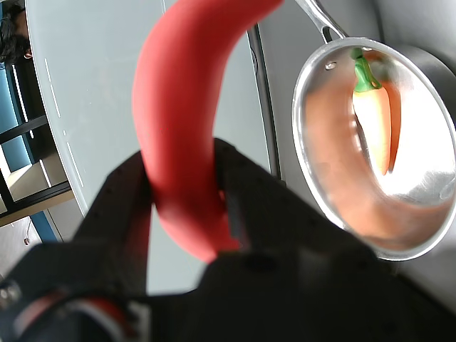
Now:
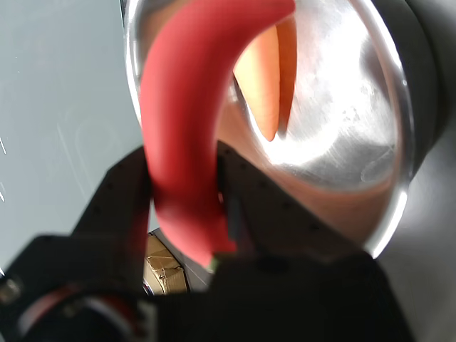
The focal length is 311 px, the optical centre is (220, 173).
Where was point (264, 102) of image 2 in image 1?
[382, 149]
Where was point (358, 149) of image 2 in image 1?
[437, 177]
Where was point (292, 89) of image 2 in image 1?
[398, 140]
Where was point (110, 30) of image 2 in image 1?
[246, 85]
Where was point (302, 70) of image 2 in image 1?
[404, 127]
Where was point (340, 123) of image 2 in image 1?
[427, 161]
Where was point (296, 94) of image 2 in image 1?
[399, 143]
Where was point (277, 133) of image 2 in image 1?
[388, 169]
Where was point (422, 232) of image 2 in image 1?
out of view
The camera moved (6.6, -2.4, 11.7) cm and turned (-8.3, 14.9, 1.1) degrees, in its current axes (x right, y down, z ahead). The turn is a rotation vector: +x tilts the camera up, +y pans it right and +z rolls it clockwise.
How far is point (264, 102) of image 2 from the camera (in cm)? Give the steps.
Same point in image 1: (382, 149)
Lens distortion: too large to triangulate
Estimated depth ≈ 22.9 cm
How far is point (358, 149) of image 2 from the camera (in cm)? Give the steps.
Same point in image 1: (437, 177)
Lens distortion: too large to triangulate
Estimated depth ≈ 20.7 cm
